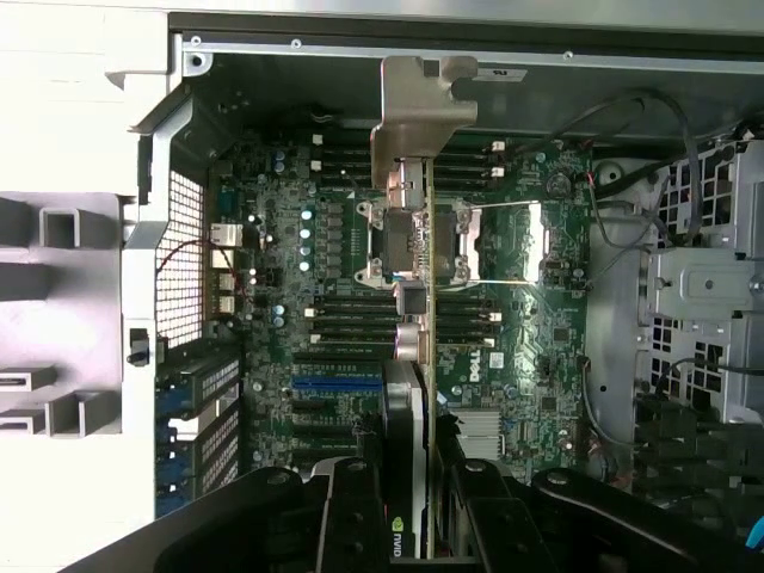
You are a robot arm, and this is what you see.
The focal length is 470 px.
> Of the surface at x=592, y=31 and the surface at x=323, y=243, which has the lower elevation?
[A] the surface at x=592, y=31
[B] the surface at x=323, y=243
B
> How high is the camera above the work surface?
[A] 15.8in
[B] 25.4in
A
